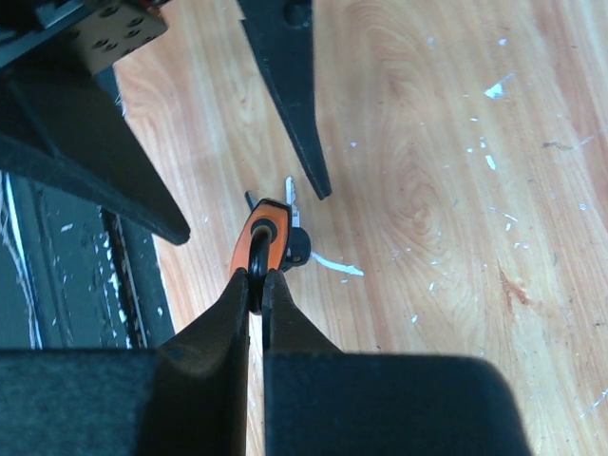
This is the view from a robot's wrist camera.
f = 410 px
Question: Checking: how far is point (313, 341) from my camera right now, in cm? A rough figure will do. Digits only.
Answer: 8

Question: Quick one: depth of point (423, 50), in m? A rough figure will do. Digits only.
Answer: 0.25

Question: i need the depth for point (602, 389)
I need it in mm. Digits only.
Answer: 231

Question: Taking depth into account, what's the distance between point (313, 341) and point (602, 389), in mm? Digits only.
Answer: 227

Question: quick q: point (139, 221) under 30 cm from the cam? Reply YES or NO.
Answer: YES.

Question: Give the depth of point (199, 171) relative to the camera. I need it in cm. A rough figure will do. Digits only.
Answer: 26

